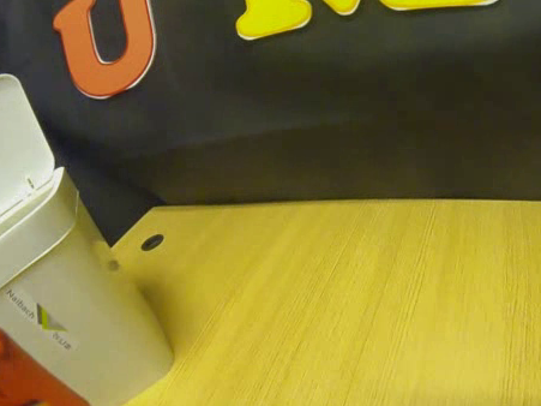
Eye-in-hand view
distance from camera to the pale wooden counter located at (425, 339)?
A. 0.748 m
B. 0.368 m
B.
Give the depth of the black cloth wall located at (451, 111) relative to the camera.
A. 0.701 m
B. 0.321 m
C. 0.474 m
C.
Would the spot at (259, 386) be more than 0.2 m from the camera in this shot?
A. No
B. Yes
B.
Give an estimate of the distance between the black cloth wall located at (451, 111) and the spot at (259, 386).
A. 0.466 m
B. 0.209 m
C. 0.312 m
A.
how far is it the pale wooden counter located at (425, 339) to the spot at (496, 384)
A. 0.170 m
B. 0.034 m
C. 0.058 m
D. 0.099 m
D.
